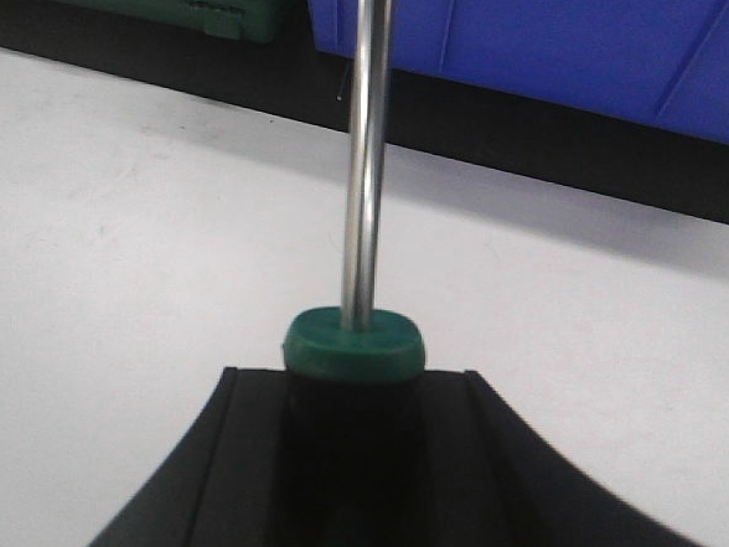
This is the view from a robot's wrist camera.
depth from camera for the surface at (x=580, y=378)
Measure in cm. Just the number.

46.7

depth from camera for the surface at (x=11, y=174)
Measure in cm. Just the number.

54.8

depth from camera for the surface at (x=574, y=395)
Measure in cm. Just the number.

46.0

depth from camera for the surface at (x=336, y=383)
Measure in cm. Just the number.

9.8

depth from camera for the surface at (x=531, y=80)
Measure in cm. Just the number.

54.4

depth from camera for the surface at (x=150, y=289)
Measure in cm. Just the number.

49.2

